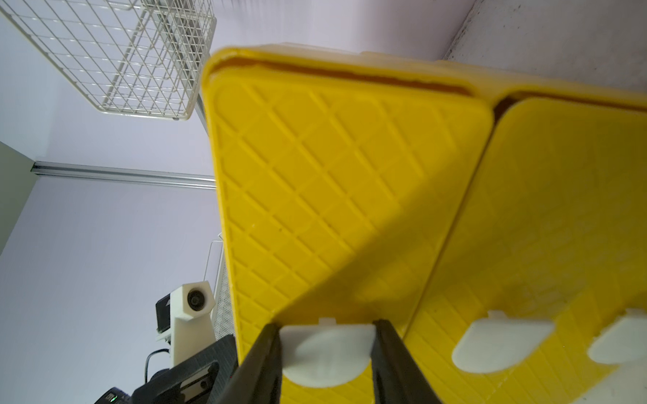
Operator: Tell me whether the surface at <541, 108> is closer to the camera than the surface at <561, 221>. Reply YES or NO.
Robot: YES
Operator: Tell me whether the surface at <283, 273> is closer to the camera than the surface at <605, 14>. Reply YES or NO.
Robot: YES
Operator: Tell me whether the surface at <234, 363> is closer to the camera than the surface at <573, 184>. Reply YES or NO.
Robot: NO
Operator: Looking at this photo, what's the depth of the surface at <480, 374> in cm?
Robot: roughly 12.5 cm
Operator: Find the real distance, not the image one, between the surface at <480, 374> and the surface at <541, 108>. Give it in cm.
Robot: roughly 12.6 cm
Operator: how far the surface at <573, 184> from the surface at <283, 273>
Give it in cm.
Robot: roughly 8.8 cm
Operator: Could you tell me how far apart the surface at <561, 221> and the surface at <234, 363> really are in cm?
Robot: roughly 17.1 cm
